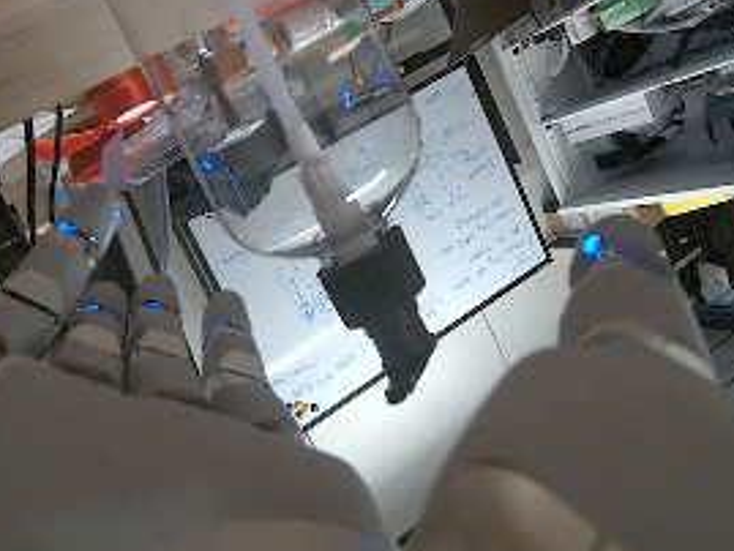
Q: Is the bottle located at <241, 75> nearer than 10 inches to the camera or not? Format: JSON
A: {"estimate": true}
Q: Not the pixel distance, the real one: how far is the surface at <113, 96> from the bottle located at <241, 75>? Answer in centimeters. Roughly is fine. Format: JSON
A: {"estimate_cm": 61}
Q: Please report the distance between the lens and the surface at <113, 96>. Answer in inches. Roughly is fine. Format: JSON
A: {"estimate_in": 27}
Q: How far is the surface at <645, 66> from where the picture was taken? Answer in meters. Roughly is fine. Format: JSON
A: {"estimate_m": 2.21}
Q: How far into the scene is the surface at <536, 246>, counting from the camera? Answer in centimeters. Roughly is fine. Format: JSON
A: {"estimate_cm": 233}
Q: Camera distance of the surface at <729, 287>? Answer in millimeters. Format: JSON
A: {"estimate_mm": 2546}
